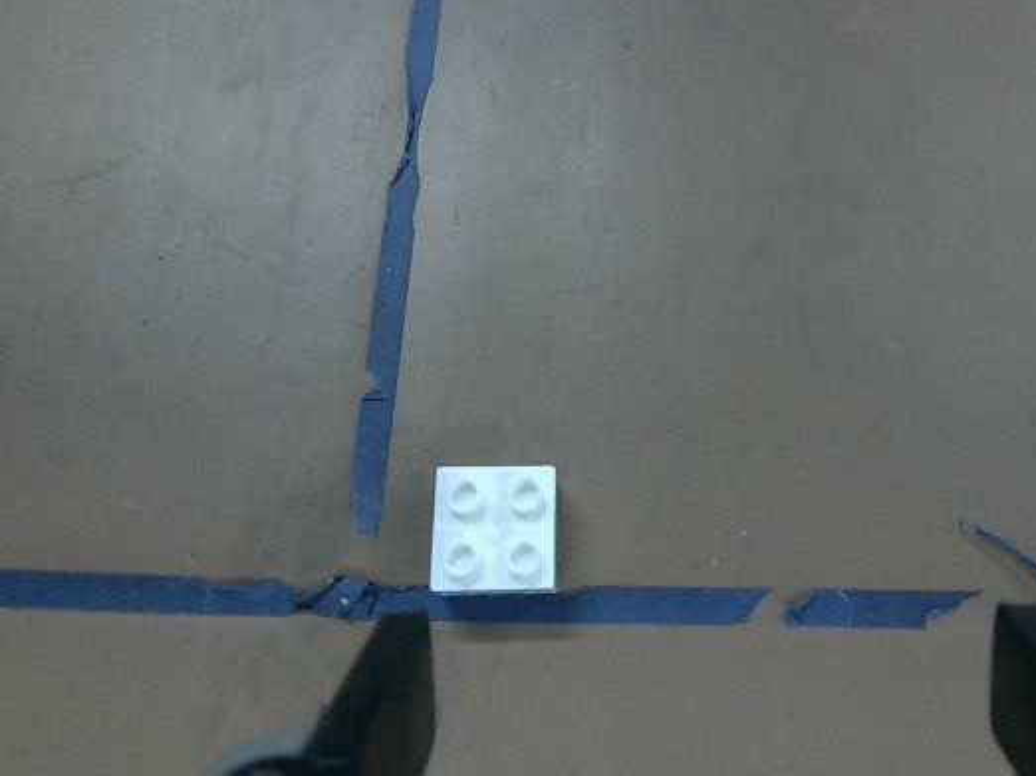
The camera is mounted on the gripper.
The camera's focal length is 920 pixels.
Input: I'm curious how wide the block is.
(A) 3.1 cm
(B) 2.1 cm
Output: (A) 3.1 cm
Input: Report the depth value at the block.
(A) 24.1 cm
(B) 42.7 cm
Output: (A) 24.1 cm
